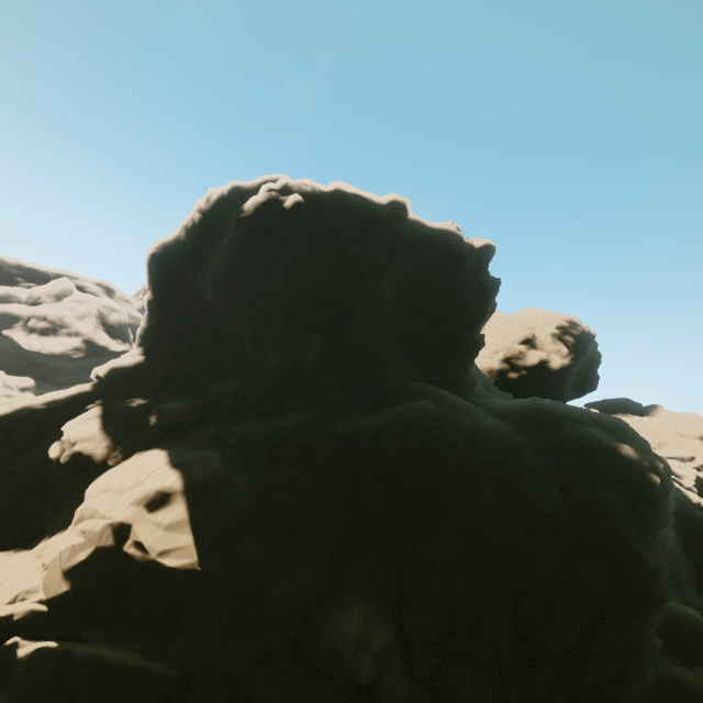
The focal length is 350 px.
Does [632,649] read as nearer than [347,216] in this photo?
Yes

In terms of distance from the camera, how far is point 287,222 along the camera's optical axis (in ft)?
92.8

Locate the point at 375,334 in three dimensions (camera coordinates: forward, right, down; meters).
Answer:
(33.69, 2.26, -1.63)

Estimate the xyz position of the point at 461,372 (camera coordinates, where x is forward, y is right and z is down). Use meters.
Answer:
(37.69, 11.84, 2.30)

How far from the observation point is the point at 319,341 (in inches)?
1218

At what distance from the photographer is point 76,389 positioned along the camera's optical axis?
28.8 m

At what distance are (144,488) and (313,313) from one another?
682 inches

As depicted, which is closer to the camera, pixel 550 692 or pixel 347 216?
pixel 550 692

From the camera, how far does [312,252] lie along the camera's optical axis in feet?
95.0

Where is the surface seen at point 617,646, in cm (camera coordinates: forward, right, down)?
(1809, 1371, 1518)

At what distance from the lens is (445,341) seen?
35906mm

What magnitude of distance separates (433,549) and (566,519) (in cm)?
802

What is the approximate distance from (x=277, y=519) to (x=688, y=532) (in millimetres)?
38535

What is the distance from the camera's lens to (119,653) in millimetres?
17906

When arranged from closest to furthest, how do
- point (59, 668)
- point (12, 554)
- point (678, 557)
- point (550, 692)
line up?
point (59, 668) < point (550, 692) < point (12, 554) < point (678, 557)

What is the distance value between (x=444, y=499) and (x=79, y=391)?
30.0 metres

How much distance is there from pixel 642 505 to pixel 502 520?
8.34 meters

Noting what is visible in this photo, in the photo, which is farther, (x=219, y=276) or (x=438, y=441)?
(x=219, y=276)

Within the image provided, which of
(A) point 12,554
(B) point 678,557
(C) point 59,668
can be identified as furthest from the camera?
(B) point 678,557

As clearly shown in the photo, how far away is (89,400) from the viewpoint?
2897 centimetres

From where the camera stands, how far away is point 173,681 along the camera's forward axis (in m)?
18.3

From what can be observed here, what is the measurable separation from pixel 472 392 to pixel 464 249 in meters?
15.5

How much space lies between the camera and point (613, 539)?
19531 millimetres
